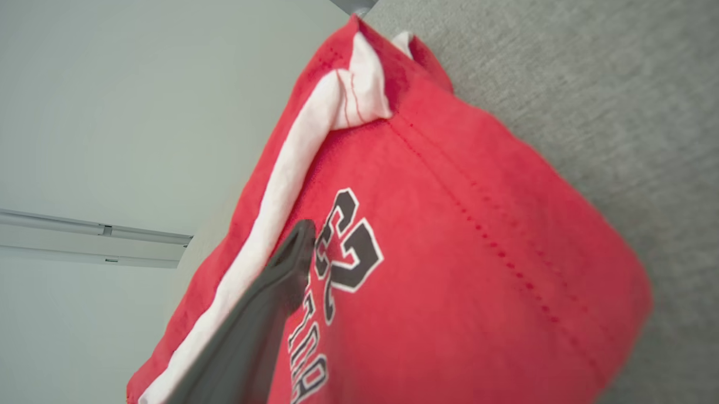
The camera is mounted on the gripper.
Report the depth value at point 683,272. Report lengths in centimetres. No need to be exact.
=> 5 cm.
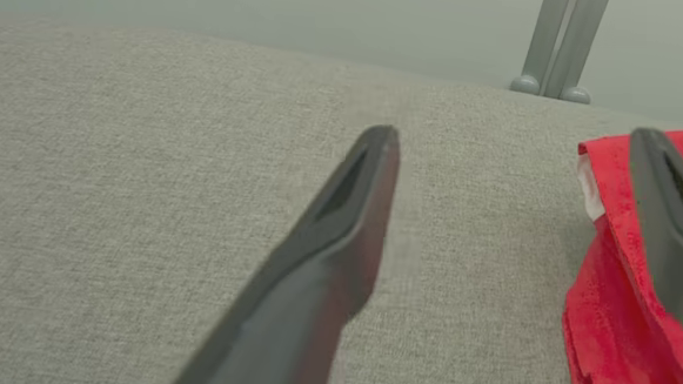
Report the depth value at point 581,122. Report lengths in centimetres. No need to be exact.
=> 40 cm.
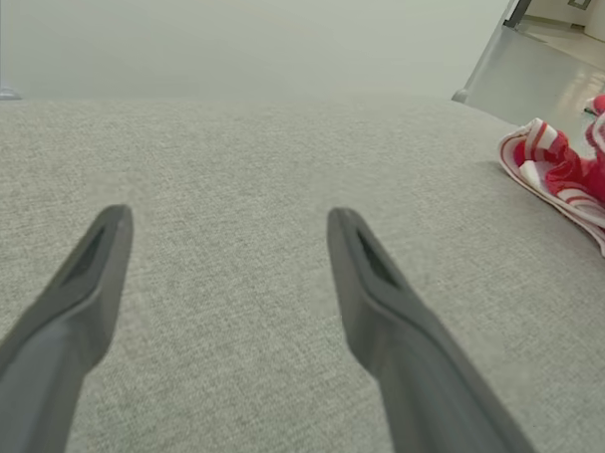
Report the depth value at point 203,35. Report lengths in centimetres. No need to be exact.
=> 64 cm.
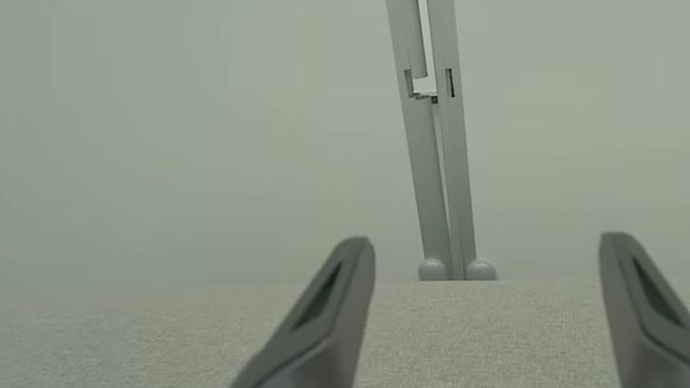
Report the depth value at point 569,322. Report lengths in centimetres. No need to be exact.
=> 38 cm.
